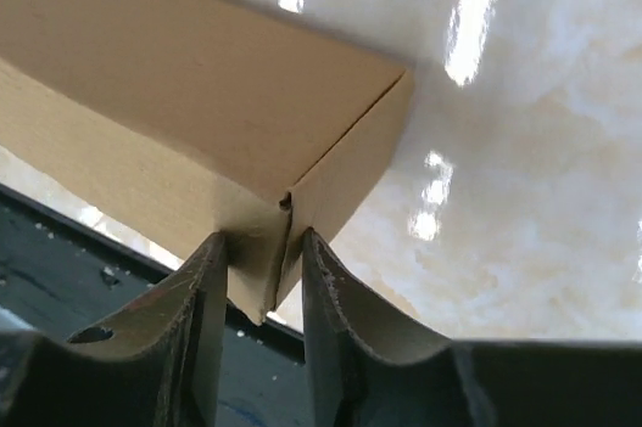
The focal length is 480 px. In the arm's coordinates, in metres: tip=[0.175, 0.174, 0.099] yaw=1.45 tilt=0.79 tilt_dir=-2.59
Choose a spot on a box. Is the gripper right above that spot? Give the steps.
Box: at (194, 112)
Going straight down, the gripper lands at: (264, 241)
Gap right in the image ≈ -0.026 m
Gap up in the image ≈ 0.038 m
Image right, in the arm's axes = (cos(yaw), sin(yaw)) = (cos(1.45), sin(1.45)) = (0.121, 0.993)
Image up, in the arm's axes = (-sin(yaw), cos(yaw)) = (-0.993, 0.121)
Move = gap right × image right + gap up × image up = -0.026 × (0.121, 0.993) + 0.038 × (-0.993, 0.121) = (-0.041, -0.021) m
New position = tip + move = (0.175, 0.174) + (-0.041, -0.021) = (0.134, 0.153) m
Distance to move = √((-0.041)² + (-0.021)²) = 0.046 m
Lined up (within 0.02 m)? 0.046 ≥ 0.02, so no
